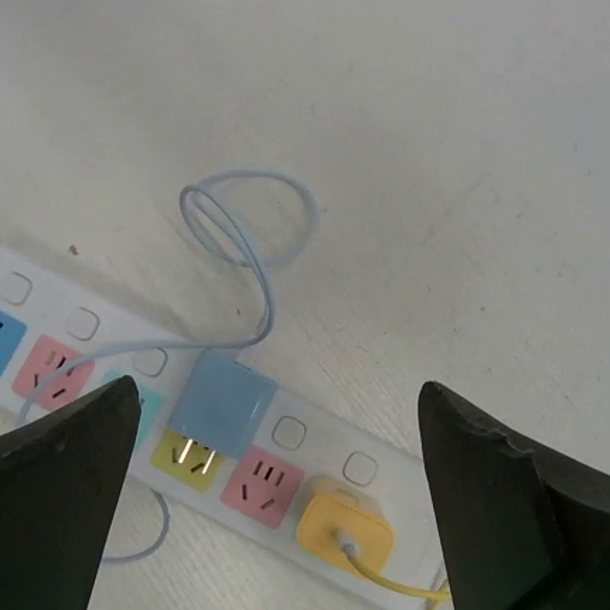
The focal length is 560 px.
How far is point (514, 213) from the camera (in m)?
0.34
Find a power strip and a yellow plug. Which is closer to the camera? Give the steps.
Power strip: pixel (12, 321), depth ≈ 29.6 cm
Yellow plug: pixel (338, 510), depth ≈ 24.9 cm
Depths: 24.9 < 29.6
Closer to the camera: yellow plug
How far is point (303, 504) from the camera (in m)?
0.29
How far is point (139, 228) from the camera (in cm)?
33.4
